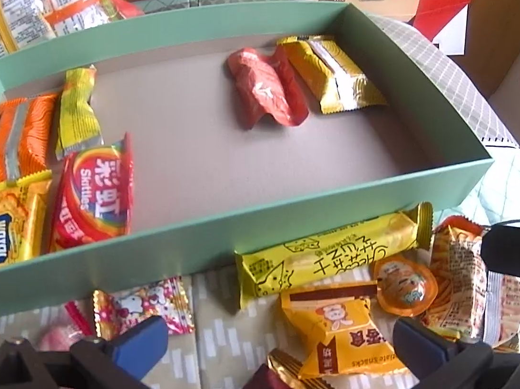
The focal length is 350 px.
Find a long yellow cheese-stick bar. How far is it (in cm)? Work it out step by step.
Pixel: (332, 257)
Opposite edges: (327, 231), (341, 272)
Span in the image = √((341 - 327)² + (272 - 231)²) = 43 px
True span ≈ 2.6 cm
Depth = focal length × true span / span in the image = 350 × 2.6 / 43 = 21.2 cm
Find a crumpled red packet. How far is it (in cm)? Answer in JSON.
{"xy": [266, 88], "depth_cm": 27.7}
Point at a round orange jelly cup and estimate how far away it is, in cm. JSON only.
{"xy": [406, 288], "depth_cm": 20.4}
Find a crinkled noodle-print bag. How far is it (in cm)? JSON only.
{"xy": [461, 280], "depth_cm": 19.6}
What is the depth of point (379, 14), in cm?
45.4
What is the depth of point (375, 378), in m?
0.193
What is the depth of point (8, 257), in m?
0.175
